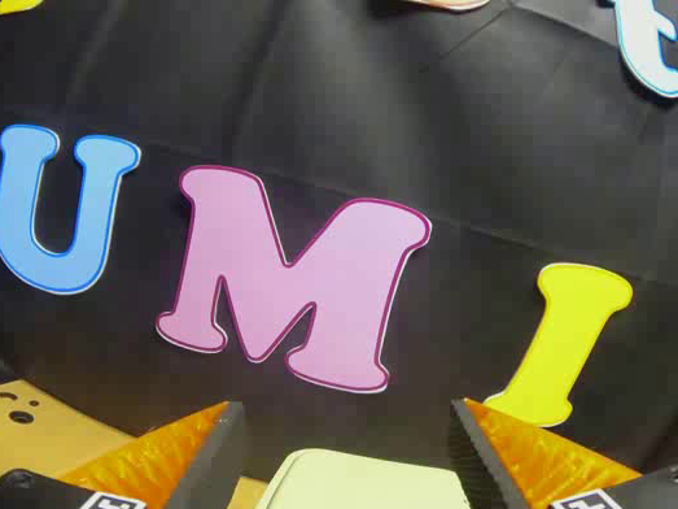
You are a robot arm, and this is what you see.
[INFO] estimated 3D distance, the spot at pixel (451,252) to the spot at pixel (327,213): 17.2 cm
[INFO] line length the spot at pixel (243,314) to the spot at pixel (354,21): 50.8 cm
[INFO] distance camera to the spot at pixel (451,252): 52.6 cm
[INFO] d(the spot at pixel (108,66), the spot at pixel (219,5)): 21.4 cm
